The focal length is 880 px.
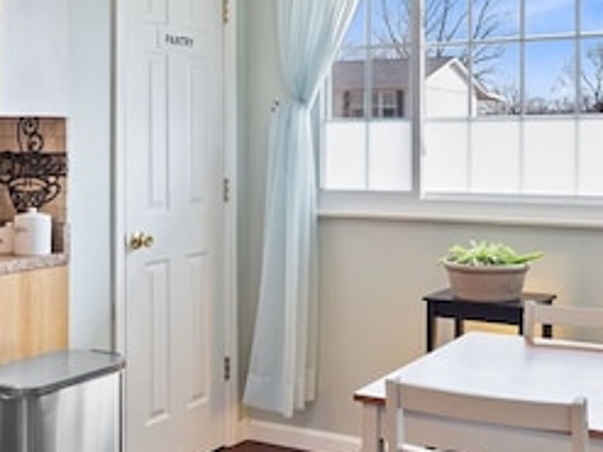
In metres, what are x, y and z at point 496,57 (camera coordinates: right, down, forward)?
(0.82, -0.71, 3.61)

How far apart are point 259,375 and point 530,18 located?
195 centimetres

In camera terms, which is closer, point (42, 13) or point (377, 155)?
point (42, 13)

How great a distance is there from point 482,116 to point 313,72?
77cm

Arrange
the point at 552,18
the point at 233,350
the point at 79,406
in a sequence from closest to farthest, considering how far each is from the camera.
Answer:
1. the point at 79,406
2. the point at 552,18
3. the point at 233,350

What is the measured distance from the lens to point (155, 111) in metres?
3.68

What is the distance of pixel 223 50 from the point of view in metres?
4.01

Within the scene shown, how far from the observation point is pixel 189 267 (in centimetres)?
393

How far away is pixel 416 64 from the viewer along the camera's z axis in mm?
3782

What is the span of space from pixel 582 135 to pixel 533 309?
1079mm

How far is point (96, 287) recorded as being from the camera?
136 inches

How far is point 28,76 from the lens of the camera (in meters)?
3.06

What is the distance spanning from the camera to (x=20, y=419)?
8.92 ft

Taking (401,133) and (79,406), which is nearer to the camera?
(79,406)

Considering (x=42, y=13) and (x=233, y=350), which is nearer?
(x=42, y=13)

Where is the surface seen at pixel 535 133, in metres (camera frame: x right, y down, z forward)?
(0.96, -0.38, 3.56)

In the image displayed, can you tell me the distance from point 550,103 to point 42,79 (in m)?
1.98

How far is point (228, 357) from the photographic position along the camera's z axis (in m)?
4.18

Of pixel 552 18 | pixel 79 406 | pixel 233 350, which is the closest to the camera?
pixel 79 406

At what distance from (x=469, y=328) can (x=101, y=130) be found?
1.70 metres

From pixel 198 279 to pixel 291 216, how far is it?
1.66 ft

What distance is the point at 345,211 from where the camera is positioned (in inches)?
155

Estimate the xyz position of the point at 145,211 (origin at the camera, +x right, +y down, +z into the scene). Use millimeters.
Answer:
(-643, -68, 3667)
